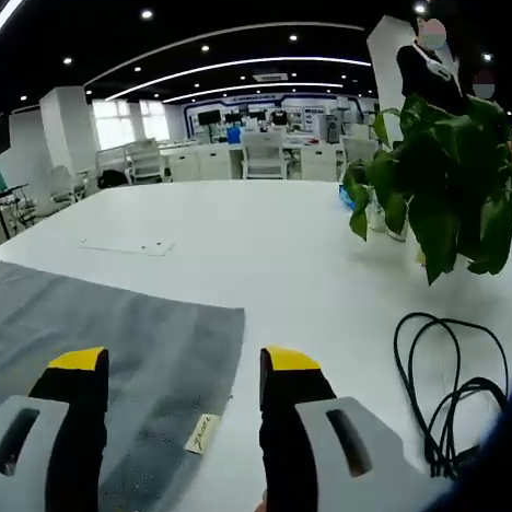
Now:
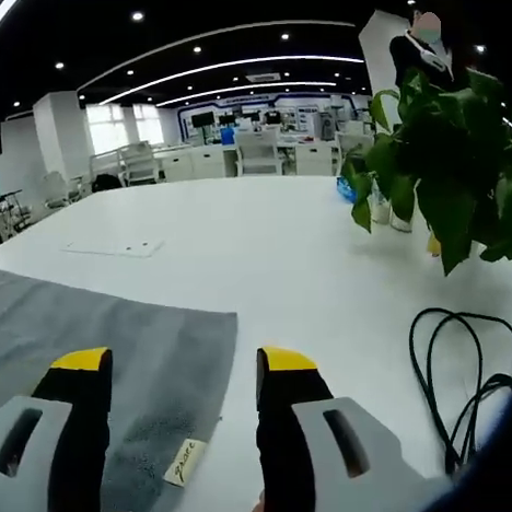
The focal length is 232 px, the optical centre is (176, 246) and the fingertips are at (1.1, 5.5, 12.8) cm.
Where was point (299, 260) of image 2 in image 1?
[300, 264]
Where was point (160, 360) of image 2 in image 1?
[177, 350]
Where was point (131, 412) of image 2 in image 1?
[153, 394]
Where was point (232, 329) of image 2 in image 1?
[240, 323]
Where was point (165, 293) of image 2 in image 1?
[180, 290]
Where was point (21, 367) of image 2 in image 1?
[44, 358]
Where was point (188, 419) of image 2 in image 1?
[205, 396]
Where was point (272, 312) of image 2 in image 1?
[275, 310]
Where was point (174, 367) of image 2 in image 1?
[190, 355]
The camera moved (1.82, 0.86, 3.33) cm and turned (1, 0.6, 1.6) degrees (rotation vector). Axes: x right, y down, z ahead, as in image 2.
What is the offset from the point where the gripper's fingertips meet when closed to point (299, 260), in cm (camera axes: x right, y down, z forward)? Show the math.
In image 1: (300, 264)
Lens distortion: too large to triangulate
Depth ≈ 30.6 cm
Right of the camera ≈ 18.1 cm
Down from the camera ≈ 2.1 cm
From the fingertips = (right, down, depth) - fingertips = (18.1, 2.1, 30.6) - (1.1, 5.5, 12.8) = (17.0, -3.4, 17.8) cm
Is that point where the fingertips would close? no
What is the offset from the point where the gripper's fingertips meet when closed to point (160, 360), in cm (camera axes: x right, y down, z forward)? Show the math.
In image 1: (177, 350)
Lens distortion: too large to triangulate
Depth ≈ 20.6 cm
Right of the camera ≈ -1.5 cm
Down from the camera ≈ 11.1 cm
From the fingertips = (right, down, depth) - fingertips = (-1.5, 11.1, 20.6) - (1.1, 5.5, 12.8) = (-2.6, 5.6, 7.8) cm
Is that point where the fingertips would close? no
